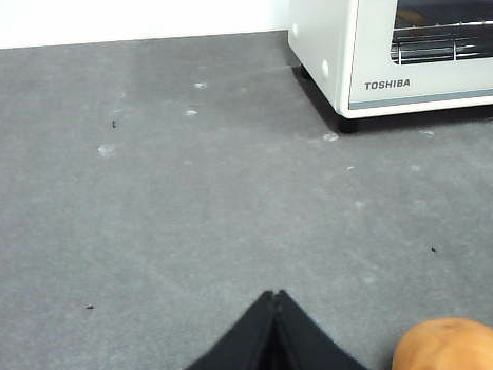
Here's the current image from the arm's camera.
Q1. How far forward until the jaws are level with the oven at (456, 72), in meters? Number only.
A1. 0.330

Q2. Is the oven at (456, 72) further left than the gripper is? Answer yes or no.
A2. no

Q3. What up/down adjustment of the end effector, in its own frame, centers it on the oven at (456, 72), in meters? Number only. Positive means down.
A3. -0.036

